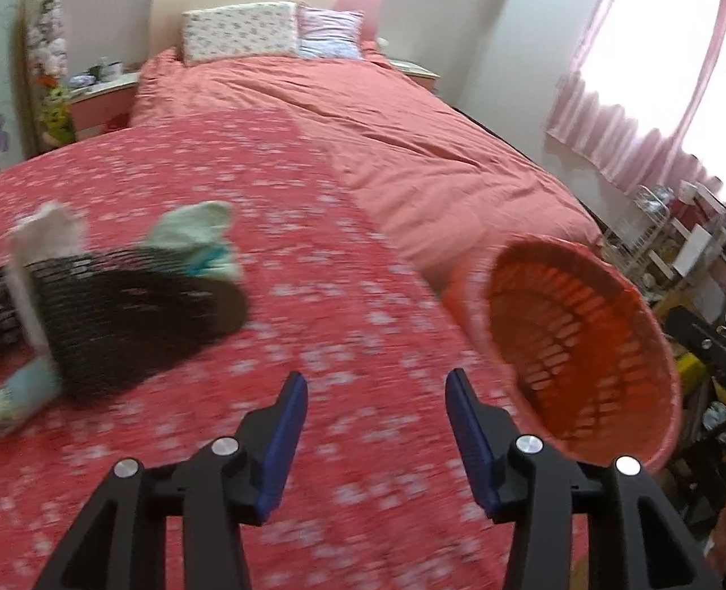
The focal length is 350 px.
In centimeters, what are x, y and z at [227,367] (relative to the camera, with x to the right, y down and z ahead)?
(-7.3, 3.9, 17.4)

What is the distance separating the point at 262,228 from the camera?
0.826 ft

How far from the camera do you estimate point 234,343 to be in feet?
0.606

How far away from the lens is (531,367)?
443mm

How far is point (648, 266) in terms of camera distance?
152.8 cm

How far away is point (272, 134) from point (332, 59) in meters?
1.736

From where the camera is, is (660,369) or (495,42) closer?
(660,369)

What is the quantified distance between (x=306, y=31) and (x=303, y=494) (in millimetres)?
2198

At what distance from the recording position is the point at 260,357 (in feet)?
0.598

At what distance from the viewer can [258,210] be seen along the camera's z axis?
0.265 metres

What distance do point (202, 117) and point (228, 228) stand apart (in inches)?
9.69

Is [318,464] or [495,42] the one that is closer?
[318,464]

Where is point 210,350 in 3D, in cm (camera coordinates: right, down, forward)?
(-8.5, 3.0, 17.8)

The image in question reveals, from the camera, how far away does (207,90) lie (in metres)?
1.103

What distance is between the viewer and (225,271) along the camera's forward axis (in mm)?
201

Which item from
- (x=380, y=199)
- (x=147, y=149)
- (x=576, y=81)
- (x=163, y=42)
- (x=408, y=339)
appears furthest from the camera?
(x=576, y=81)

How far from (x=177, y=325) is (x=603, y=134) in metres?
2.509

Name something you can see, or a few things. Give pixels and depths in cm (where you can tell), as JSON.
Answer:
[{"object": "red flowered bedspread", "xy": [323, 322], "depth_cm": 20.6}, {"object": "nightstand", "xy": [102, 96]}, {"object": "light blue tube", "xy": [18, 396]}]
